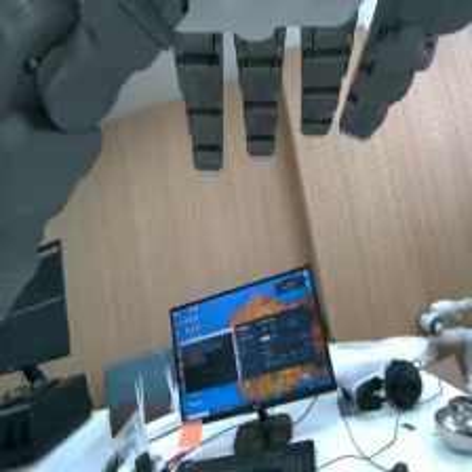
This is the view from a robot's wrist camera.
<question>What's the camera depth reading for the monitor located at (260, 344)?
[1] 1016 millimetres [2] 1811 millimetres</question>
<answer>1</answer>
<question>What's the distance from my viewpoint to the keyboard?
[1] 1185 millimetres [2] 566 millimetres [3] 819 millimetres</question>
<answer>3</answer>
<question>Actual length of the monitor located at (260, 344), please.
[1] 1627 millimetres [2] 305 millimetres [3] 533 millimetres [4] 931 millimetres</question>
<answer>3</answer>
